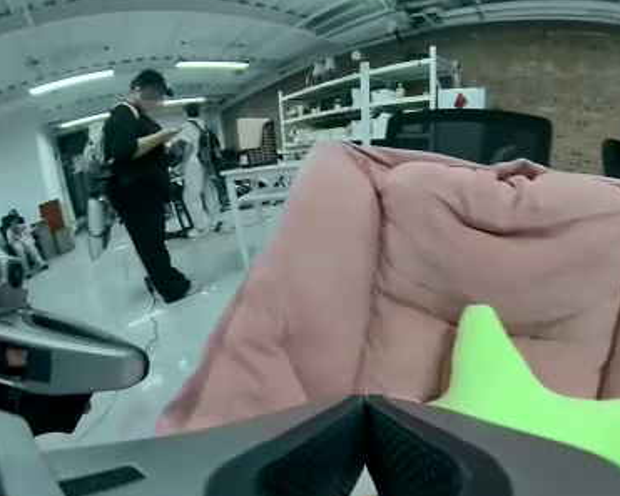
distance from camera to the spot at (368, 59): 3.41 m.
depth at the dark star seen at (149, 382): No dark star visible.
